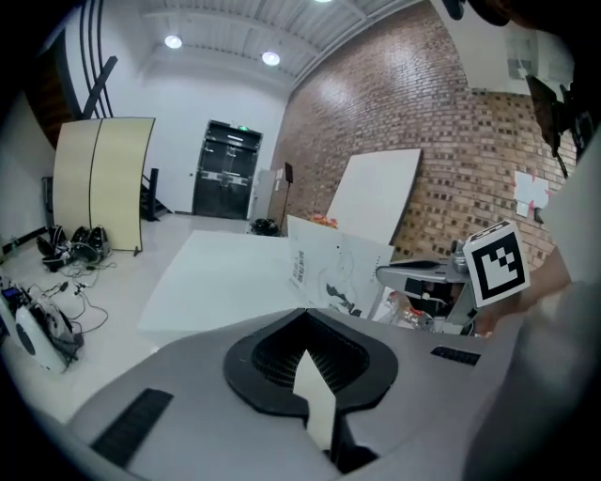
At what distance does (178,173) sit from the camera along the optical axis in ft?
11.18

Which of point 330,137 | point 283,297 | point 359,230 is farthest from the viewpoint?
point 330,137

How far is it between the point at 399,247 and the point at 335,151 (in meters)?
1.70

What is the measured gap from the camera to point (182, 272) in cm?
30.7

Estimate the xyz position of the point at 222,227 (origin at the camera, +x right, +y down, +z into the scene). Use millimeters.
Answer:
(-2230, -325, 3577)

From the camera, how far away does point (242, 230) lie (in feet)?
12.39

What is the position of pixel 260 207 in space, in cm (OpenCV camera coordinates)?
(-136.0, -103.2, 433.4)

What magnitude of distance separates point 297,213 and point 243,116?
167.20 inches

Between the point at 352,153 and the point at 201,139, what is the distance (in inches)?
187.70

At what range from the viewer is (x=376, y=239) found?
1.14m

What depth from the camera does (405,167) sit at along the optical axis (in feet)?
3.44

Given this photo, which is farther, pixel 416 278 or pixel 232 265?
pixel 232 265

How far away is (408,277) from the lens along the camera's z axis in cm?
15.9

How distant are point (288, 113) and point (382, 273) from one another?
5.82 metres

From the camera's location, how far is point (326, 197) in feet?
7.01

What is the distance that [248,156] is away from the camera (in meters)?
4.43

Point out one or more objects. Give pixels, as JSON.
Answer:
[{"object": "printed cover", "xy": [333, 271]}]

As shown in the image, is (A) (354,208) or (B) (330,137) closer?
(A) (354,208)
